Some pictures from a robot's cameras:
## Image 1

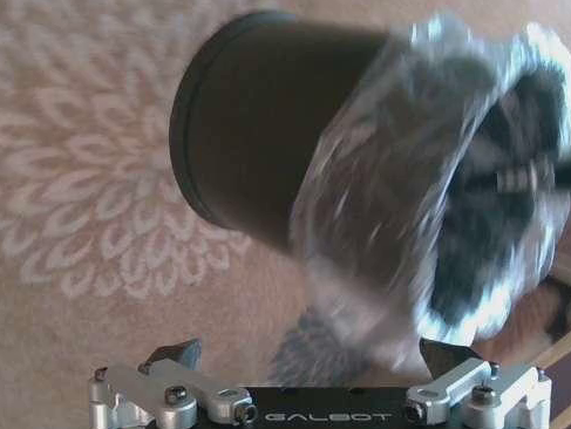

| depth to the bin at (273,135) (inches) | 13.3 |
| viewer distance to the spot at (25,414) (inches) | 25.8 |
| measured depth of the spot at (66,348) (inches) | 25.2 |
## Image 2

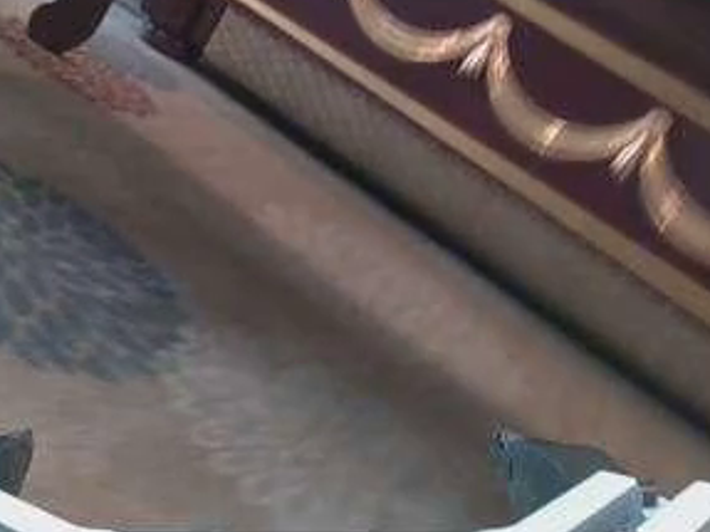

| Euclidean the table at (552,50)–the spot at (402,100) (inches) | 3.9 |
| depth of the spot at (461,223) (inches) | 72.7 |
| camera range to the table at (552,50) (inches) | 23.7 |
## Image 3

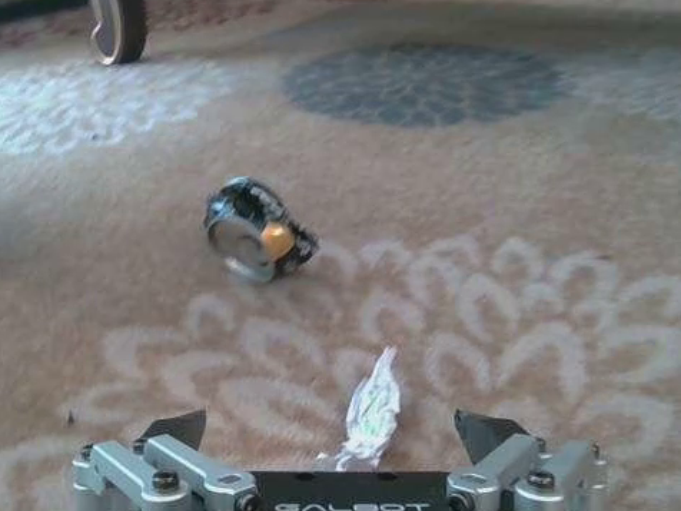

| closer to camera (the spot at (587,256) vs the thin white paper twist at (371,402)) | thin white paper twist at (371,402) |
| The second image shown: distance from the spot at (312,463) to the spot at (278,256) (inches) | 18.8 |
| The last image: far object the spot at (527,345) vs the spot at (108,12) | spot at (108,12) |
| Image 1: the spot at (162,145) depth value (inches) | 22.5 |
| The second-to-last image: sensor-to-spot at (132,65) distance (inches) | 69.0 |
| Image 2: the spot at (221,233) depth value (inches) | 48.6 |
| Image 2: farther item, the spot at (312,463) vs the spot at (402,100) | spot at (312,463) |
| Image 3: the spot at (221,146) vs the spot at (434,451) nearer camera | spot at (434,451) |
